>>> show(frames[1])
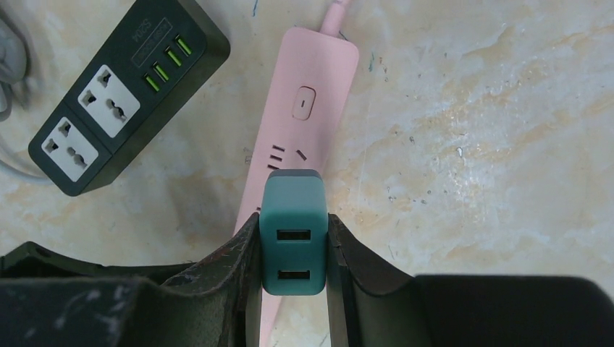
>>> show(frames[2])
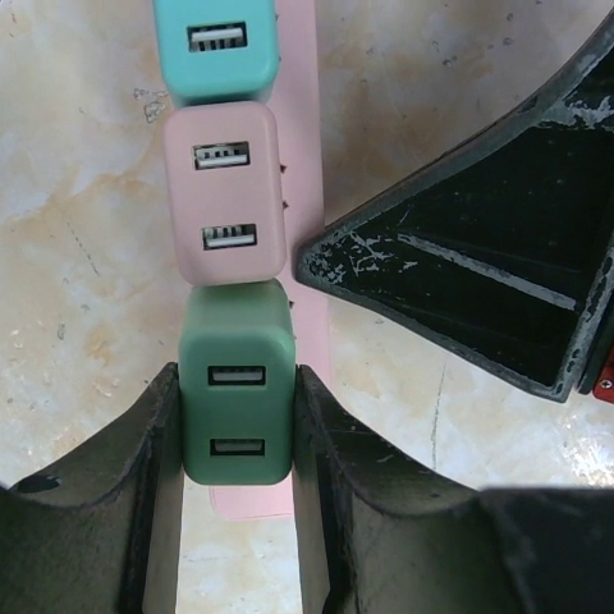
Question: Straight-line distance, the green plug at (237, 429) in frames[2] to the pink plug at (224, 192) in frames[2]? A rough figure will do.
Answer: I get 5 centimeters.

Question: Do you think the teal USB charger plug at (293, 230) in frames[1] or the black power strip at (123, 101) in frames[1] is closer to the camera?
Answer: That would be the teal USB charger plug.

